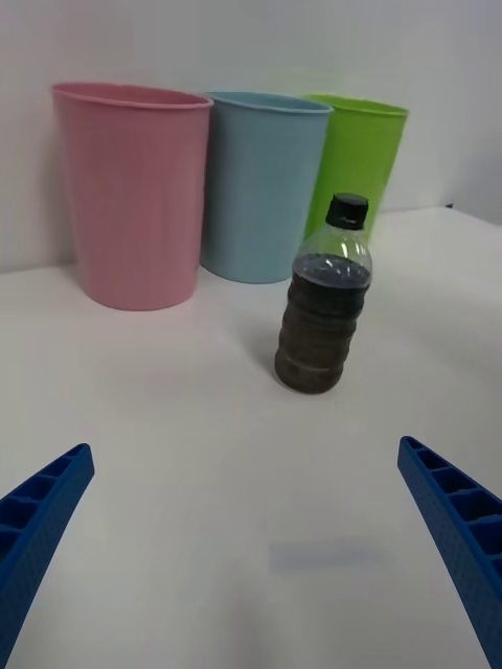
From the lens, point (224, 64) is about 54.6 cm away.
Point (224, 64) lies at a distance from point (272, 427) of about 48.5 cm.
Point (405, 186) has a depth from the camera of 90.0 cm.
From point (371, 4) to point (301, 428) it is 64.3 cm.
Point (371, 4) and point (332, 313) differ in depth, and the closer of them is point (332, 313).
